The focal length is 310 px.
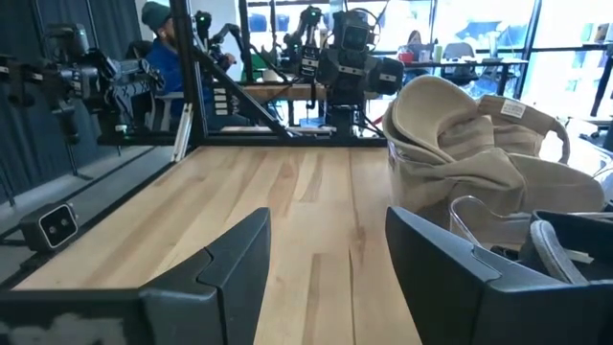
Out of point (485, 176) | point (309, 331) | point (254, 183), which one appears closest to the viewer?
point (309, 331)

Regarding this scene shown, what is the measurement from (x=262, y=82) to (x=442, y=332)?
183.4cm

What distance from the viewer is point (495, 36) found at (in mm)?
3261

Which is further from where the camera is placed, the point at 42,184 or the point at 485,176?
the point at 42,184

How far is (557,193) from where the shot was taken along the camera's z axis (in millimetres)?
355

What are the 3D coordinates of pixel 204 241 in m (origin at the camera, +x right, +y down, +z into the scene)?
(-0.131, 0.090, 0.406)

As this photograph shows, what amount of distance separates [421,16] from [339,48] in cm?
325.4

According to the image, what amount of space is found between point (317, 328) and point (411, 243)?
0.228 metres

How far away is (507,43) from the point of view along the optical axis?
3.275 m

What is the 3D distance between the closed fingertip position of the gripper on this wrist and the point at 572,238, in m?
0.279

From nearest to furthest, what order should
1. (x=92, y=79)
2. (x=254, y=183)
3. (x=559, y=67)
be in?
(x=254, y=183) → (x=92, y=79) → (x=559, y=67)

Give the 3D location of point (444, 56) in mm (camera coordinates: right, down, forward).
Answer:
(1522, -1266, 3341)

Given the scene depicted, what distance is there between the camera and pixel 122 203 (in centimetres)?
51.5

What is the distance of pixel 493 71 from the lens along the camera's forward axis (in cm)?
333.2

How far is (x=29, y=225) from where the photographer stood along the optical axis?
37.9cm

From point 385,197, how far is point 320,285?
0.722 feet

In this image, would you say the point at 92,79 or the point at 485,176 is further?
the point at 92,79

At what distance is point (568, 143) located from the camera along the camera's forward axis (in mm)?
425

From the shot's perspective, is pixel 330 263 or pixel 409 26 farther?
pixel 409 26

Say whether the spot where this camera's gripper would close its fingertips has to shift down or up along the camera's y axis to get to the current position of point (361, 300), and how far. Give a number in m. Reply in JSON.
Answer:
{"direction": "down", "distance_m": 0.107}

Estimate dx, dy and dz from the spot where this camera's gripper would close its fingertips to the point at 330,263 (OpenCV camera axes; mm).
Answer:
(20, 85, 250)

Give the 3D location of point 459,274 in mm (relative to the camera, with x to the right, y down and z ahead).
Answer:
(32, 21, 65)

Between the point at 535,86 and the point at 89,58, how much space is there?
4.059m

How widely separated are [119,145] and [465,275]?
0.926m

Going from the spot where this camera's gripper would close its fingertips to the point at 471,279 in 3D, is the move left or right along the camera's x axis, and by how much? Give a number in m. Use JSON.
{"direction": "right", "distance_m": 0.023}

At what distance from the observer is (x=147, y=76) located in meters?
0.935

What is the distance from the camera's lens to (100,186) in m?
2.594
